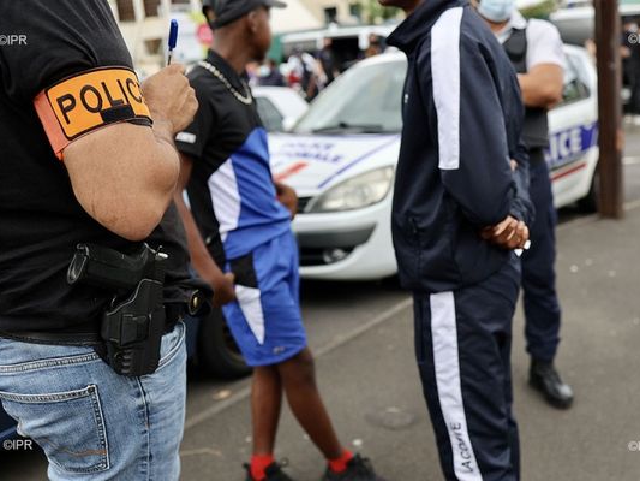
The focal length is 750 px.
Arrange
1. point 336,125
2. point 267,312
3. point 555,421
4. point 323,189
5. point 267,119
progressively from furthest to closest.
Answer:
point 267,119 → point 336,125 → point 323,189 → point 555,421 → point 267,312

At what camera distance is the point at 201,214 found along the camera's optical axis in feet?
8.75

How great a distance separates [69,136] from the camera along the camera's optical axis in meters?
1.27

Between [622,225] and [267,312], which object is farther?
[622,225]

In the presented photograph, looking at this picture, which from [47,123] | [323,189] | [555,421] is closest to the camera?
[47,123]

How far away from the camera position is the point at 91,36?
1291mm

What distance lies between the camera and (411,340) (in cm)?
426

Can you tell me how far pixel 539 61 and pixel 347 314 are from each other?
2.10 meters

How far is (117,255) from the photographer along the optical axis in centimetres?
141

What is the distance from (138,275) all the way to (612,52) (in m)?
5.94

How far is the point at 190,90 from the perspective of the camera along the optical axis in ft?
5.42

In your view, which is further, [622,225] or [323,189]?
[622,225]

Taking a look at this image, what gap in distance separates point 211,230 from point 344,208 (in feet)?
7.13

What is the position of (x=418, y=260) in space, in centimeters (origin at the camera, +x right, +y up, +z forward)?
(28, -6, 212)

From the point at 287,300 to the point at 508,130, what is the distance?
0.99 meters

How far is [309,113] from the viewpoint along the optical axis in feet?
19.9

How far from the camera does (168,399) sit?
5.12 ft

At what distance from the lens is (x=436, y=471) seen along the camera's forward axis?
2944 mm

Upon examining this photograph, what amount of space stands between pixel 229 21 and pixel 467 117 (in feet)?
3.69

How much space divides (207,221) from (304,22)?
32.7 meters

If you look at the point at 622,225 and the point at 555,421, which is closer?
the point at 555,421

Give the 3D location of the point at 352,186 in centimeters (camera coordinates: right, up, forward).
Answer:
(21, 34, 477)

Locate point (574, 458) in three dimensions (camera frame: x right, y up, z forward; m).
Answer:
(1.01, -0.87, 2.95)
